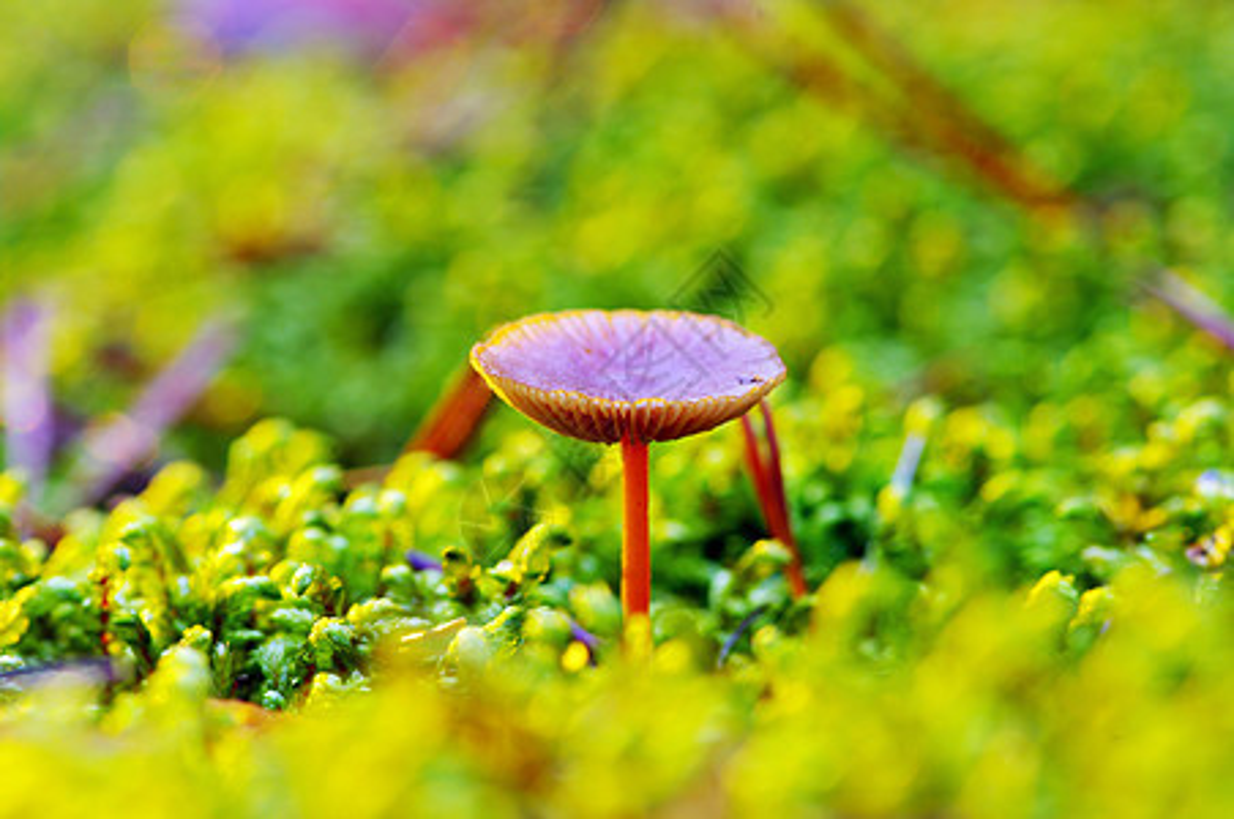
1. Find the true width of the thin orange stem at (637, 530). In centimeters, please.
0.2 cm
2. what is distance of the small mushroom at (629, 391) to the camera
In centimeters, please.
12.5 cm
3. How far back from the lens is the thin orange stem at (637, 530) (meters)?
0.123 m
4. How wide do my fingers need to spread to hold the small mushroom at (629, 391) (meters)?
0.021 m
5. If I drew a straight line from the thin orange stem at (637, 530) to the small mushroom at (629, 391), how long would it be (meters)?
0.011 m
